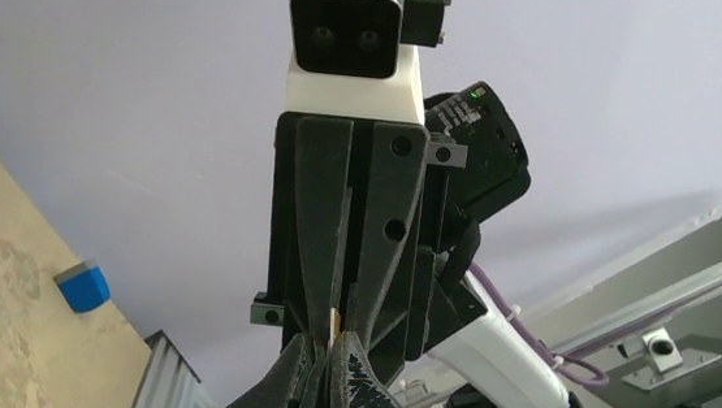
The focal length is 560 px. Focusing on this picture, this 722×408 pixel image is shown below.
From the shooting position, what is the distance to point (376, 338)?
210 millimetres

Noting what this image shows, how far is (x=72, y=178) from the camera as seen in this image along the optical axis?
66.4cm

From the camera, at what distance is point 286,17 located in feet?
2.10

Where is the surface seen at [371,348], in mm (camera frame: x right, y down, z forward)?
(4, 59, 222)

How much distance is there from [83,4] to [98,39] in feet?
0.12

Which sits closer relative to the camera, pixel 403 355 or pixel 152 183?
pixel 403 355

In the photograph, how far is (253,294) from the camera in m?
0.77

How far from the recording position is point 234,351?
78.9 centimetres

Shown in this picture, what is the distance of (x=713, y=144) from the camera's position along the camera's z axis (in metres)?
0.87

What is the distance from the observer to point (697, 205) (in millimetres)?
910

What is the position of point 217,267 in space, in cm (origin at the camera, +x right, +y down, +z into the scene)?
(-19.1, 8.5, 73.9)

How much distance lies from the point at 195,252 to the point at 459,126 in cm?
51.1

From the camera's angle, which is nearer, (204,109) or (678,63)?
(204,109)

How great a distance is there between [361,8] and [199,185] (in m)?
0.53

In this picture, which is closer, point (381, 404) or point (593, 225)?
point (381, 404)

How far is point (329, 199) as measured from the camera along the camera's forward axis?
0.21 metres

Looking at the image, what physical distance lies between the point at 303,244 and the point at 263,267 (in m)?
0.56

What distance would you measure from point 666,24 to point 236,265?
662mm

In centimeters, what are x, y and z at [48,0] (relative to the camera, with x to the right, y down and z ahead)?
(-32.7, -21.2, 59.7)

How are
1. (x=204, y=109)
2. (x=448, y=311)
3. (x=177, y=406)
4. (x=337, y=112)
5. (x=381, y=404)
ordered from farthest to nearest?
(x=177, y=406) → (x=204, y=109) → (x=448, y=311) → (x=337, y=112) → (x=381, y=404)

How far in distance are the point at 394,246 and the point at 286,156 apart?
6.0 cm

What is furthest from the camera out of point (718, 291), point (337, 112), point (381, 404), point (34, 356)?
point (718, 291)

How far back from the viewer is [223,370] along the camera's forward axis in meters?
0.80
